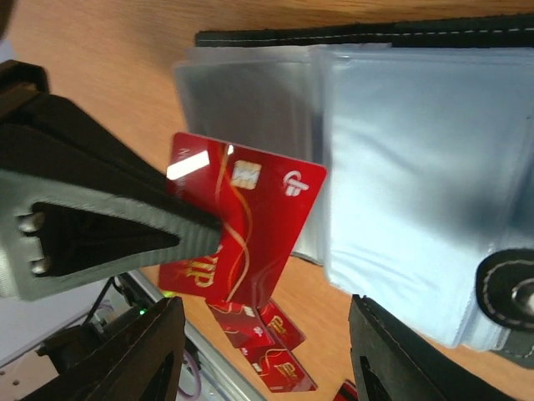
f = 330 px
How far up or down in the gripper frame must the TCP shift to be aligned with the red VIP credit card at [262, 194]? Up by 2.2 centimeters.
tcp to the red VIP credit card at [262, 194] along the approach axis, how far Approximately 3.5 centimeters.
